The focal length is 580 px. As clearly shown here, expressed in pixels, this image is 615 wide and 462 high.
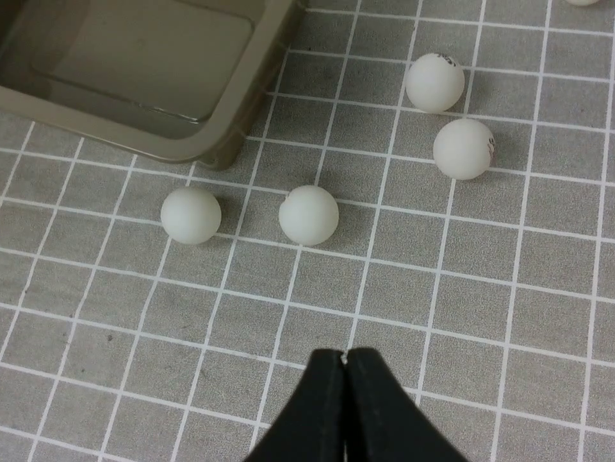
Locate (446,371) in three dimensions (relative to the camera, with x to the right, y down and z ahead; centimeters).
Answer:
(8.8, 8.9, 36.4)

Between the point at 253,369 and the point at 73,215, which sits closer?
the point at 253,369

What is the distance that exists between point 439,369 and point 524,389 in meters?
0.05

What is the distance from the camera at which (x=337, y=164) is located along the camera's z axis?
425 millimetres

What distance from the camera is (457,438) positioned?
350 millimetres

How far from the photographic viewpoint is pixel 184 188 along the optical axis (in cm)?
40.4

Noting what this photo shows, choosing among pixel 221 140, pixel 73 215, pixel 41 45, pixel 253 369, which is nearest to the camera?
pixel 221 140

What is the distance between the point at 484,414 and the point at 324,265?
14.0 centimetres

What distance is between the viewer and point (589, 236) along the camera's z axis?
377 mm

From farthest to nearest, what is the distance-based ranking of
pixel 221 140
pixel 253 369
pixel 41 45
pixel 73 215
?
1. pixel 41 45
2. pixel 73 215
3. pixel 253 369
4. pixel 221 140

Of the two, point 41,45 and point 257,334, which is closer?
point 257,334

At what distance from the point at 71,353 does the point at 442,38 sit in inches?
14.05

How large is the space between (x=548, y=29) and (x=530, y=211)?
146mm

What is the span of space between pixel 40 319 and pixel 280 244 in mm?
181

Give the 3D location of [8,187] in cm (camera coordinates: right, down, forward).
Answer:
(-23.5, -3.4, 46.7)

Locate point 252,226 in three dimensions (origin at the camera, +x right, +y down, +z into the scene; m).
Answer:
(-0.039, -0.003, 0.420)

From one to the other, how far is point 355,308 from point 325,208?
0.231 ft

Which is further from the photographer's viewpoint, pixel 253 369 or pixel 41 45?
pixel 41 45

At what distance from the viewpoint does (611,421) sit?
13.32 inches

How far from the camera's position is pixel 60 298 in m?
0.43

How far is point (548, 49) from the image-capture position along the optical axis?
1.404ft

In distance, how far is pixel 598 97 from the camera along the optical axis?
1.340 feet

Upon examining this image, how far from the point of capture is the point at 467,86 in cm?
42.9
